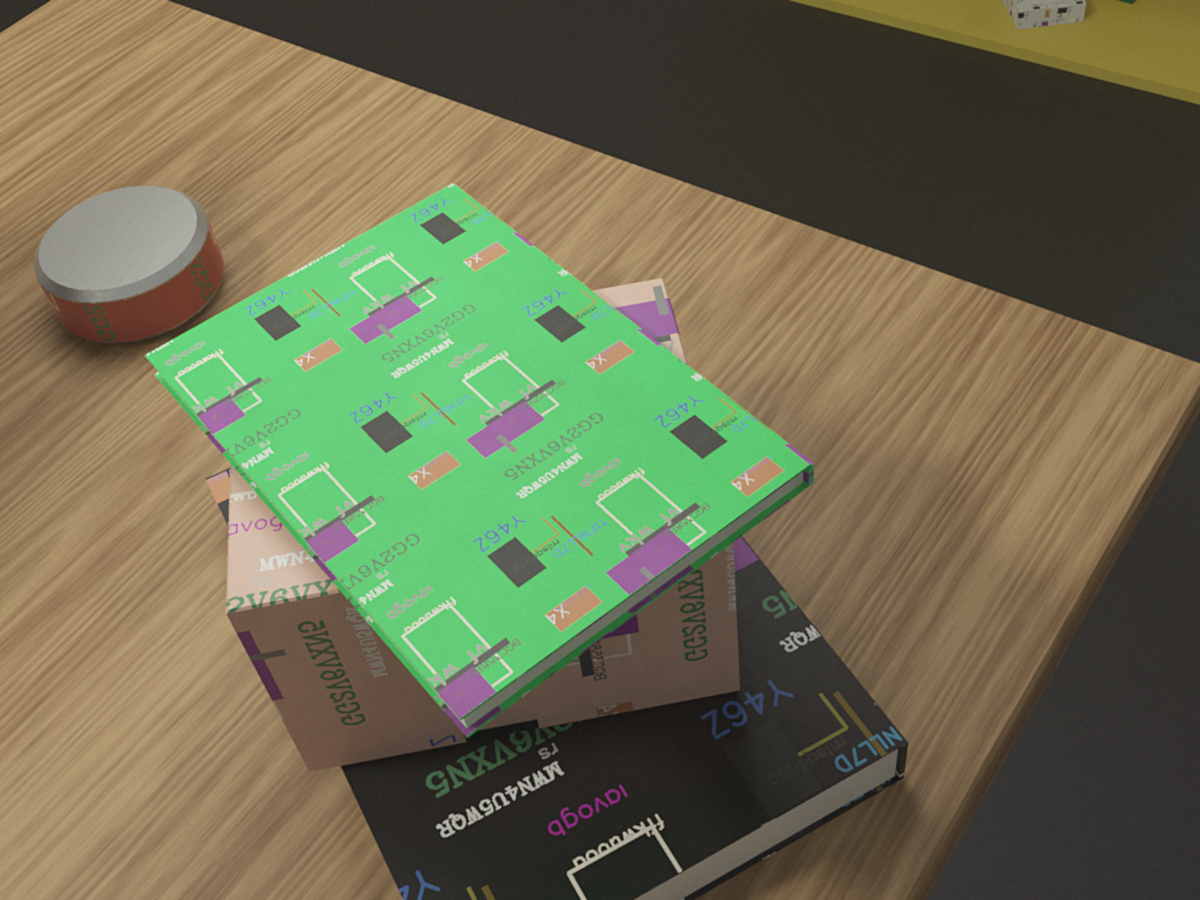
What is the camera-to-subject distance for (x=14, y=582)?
0.585 meters

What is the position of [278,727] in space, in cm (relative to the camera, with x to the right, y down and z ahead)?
(-12.1, 10.4, 52.6)

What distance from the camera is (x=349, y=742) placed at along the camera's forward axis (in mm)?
472

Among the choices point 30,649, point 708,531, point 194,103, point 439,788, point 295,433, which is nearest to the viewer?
point 708,531

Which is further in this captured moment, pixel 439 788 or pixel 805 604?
pixel 805 604

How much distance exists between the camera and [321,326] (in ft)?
1.547

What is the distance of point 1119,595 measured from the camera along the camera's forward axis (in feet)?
4.037

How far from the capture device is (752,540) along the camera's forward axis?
1.842ft

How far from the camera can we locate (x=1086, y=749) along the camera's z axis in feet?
3.731

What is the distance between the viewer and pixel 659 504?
16.01 inches

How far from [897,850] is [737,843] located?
2.23 inches

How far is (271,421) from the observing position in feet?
1.458

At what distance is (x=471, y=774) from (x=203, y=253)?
1.051ft

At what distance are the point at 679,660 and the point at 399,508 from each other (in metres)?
0.113

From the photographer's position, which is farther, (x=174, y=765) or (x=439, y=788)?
(x=174, y=765)

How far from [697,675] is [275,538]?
149mm

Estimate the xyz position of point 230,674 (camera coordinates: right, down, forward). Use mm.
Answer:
(-144, 87, 544)

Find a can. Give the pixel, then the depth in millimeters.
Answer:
(129, 264), 661 millimeters
